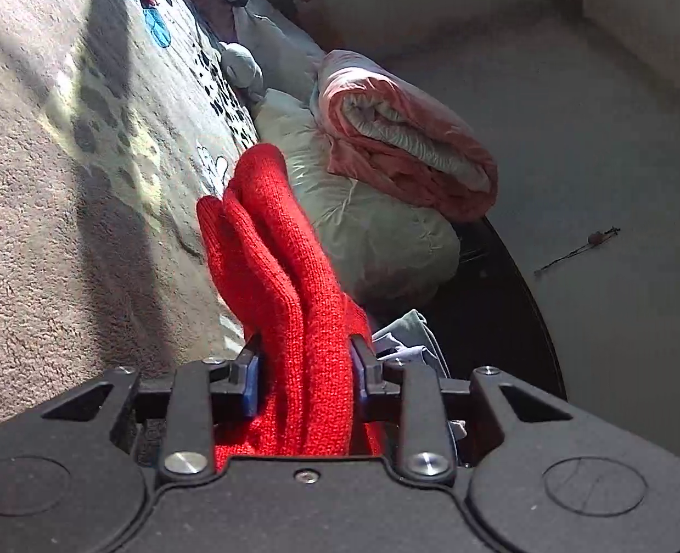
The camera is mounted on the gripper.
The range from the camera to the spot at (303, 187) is 0.93 meters.
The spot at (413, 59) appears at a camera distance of 1.86 meters.
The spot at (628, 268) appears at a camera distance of 1.19 meters.
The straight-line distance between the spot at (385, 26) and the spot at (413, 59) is 0.23 meters.
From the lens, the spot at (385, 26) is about 1.72 meters away.
